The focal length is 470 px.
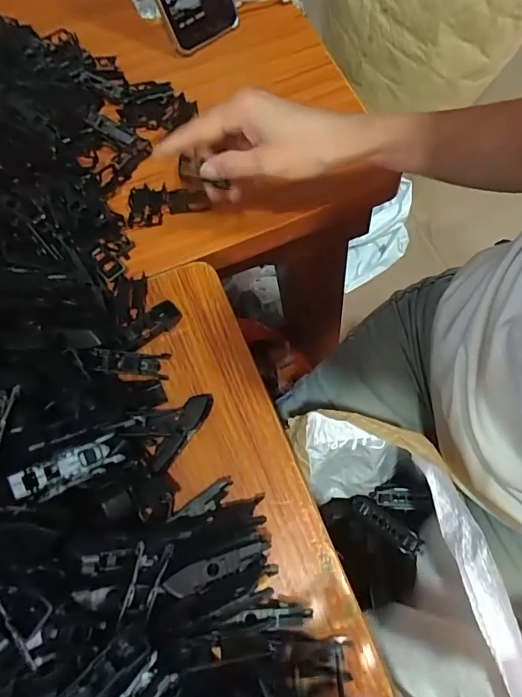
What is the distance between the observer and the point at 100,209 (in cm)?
39.9

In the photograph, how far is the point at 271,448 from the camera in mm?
351

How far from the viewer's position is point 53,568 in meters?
0.295

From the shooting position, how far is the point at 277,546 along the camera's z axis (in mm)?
330

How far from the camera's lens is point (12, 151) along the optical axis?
1.386 ft

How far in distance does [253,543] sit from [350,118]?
0.958ft

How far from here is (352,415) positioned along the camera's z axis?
338 millimetres

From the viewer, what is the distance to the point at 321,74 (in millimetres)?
466

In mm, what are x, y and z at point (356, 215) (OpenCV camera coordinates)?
(101, -136, 455)

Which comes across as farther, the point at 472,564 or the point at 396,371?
the point at 396,371

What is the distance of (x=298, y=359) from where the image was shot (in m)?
0.857

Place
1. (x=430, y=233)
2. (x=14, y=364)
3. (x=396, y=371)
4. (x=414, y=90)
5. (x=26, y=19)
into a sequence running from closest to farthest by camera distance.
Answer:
1. (x=14, y=364)
2. (x=396, y=371)
3. (x=26, y=19)
4. (x=414, y=90)
5. (x=430, y=233)

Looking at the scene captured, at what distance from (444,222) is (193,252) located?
0.750m

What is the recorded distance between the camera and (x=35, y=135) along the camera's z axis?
1.421ft

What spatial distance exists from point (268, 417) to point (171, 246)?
175 mm

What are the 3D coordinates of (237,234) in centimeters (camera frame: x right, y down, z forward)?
(-1.6, -10.3, 41.5)

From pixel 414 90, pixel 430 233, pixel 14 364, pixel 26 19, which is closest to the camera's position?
pixel 14 364

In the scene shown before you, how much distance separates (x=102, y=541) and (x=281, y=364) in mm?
584

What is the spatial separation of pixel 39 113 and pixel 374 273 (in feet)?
2.414

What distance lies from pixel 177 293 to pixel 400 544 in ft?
1.040

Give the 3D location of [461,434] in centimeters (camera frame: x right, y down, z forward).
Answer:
(15.6, 6.5, 34.1)

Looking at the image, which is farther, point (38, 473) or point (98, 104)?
point (98, 104)
